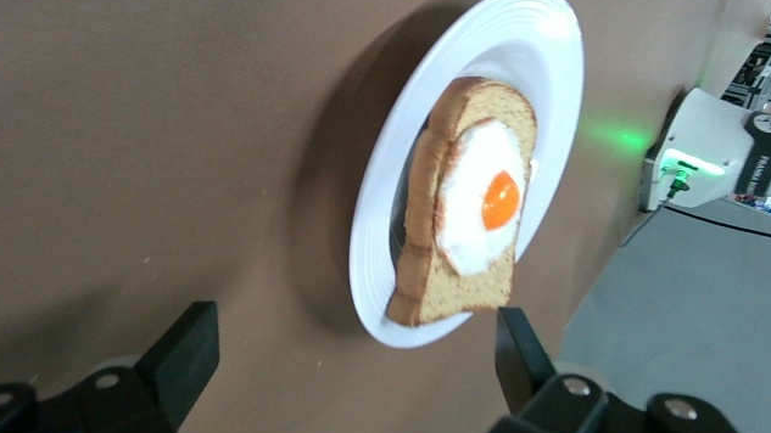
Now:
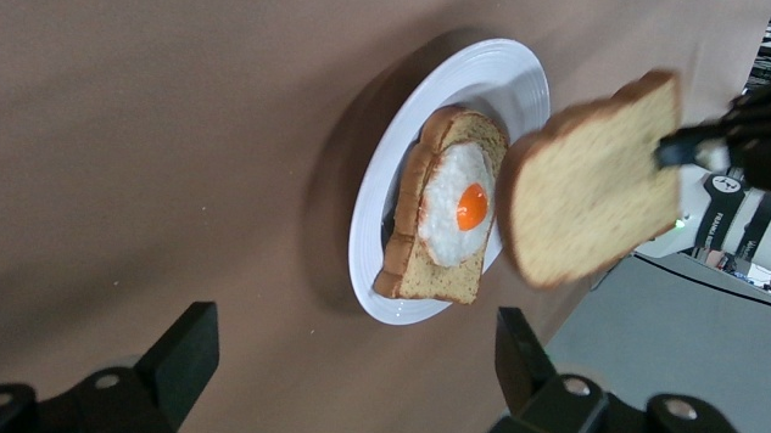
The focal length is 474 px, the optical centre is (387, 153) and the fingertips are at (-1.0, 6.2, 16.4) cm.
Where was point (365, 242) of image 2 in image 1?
[370, 265]
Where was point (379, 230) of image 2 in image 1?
[387, 242]
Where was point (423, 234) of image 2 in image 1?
[442, 243]
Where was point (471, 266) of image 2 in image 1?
[502, 265]
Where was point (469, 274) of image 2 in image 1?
[500, 274]
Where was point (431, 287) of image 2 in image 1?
[457, 301]
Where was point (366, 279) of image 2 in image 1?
[374, 304]
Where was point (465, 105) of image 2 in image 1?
[481, 73]
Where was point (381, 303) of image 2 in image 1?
[396, 330]
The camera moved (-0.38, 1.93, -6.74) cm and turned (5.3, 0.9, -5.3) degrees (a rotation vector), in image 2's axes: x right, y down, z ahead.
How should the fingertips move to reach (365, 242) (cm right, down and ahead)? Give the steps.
Same point in image 1: (370, 265)
Lens distortion: small
Without the rotation = (370, 265) rotated by (-5.3, -0.9, 5.3) degrees = (349, 310)
Shift in y = 310 - 242 = 68 px
Pixels from centre = 310 - 153 = 157 px
Depth = (focal length × move down - pixels from centre × move ahead) / shift = (474 × 1.93 - 157 × (-6.74)) / 68 = (914.82 - (-1058.18)) / 68 = 1973 / 68 = 29.0 cm
Right of the camera = (x - centre x) × depth / focal length = (365 - 387) × 29.0 / 474 = -1.3 cm
Down from the camera = (y - centre y) × depth / focal length = (242 - 153) × 29.0 / 474 = 5.4 cm
Offset = (right, down, depth) - fingertips = (-1.3, 5.4, 29.0) - (-1.0, 6.2, 16.4) = (-0.3, -0.8, 12.6) cm
Would the fingertips close on that exact spot? no
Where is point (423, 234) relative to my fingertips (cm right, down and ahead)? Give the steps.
Same point in image 1: (442, 243)
Lens distortion: small
Without the rotation = (442, 243) rotated by (-5.3, -0.9, 5.3) degrees = (425, 294)
Shift in y = 294 - 234 = 60 px
Pixels from centre = 294 - 153 = 141 px
Depth = (focal length × move down - pixels from centre × move ahead) / shift = (474 × 1.93 - 141 × (-6.74)) / 60 = (914.82 - (-950.34)) / 60 = 1865.16 / 60 = 31.1 cm
Right of the camera = (x - centre x) × depth / focal length = (423 - 387) × 31.1 / 474 = 2.4 cm
Down from the camera = (y - centre y) × depth / focal length = (234 - 153) × 31.1 / 474 = 5.3 cm
Offset = (right, down, depth) - fingertips = (2.4, 5.3, 31.1) - (-1.0, 6.2, 16.4) = (3.4, -0.9, 14.7) cm
Would the fingertips close on that exact spot? no
